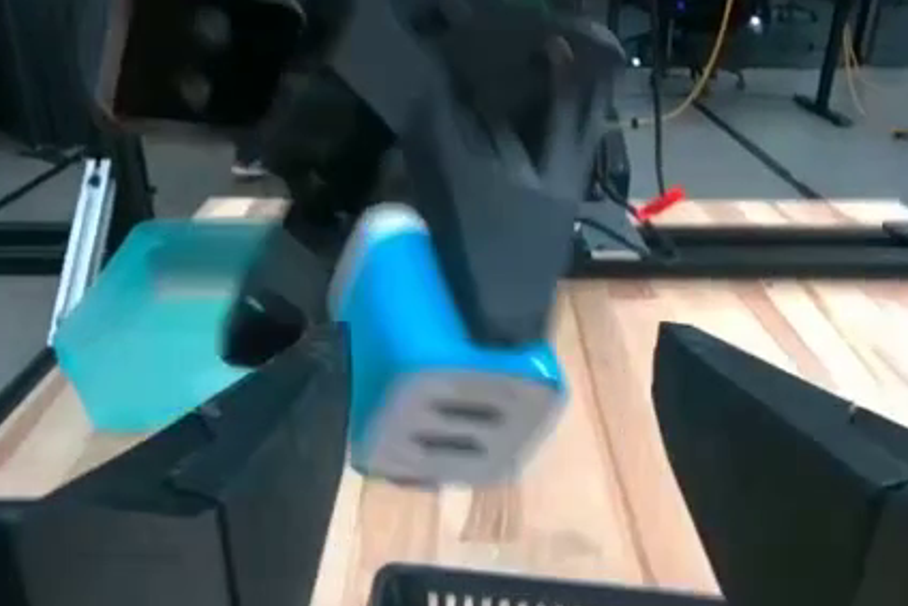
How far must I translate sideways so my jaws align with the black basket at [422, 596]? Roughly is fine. 0.02 m to the left.
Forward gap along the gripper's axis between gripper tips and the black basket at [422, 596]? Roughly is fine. 0.11 m.
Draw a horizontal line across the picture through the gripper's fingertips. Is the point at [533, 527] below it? Yes.
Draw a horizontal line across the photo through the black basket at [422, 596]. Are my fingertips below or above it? Above.
